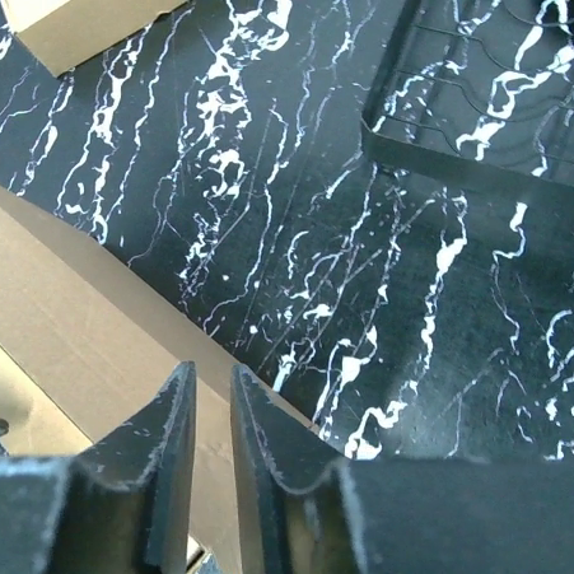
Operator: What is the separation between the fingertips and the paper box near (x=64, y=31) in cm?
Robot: approx. 41.6 cm
